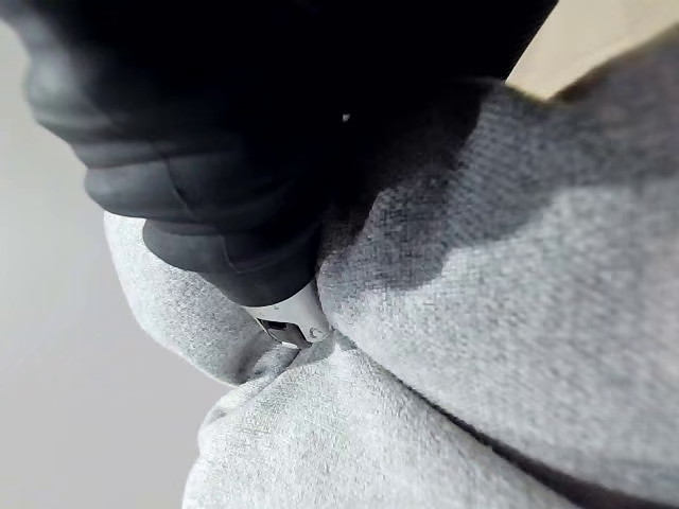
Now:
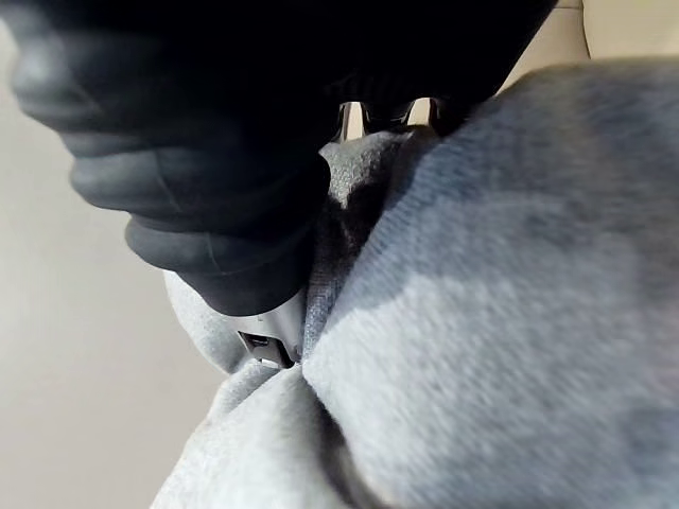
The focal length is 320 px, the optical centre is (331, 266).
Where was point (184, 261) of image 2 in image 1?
on the gripper
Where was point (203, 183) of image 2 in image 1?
on the gripper
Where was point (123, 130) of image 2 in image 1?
on the gripper
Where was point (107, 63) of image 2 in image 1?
on the gripper
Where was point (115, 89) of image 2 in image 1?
on the gripper
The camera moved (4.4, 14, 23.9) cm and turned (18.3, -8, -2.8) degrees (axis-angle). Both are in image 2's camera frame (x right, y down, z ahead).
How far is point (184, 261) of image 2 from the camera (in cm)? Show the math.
Match in image 1: it moves with the camera, so can't triangulate
Depth by eye ≈ 6.8 cm
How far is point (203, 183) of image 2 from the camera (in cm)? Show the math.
Match in image 1: it moves with the camera, so can't triangulate
Depth by eye ≈ 5.3 cm
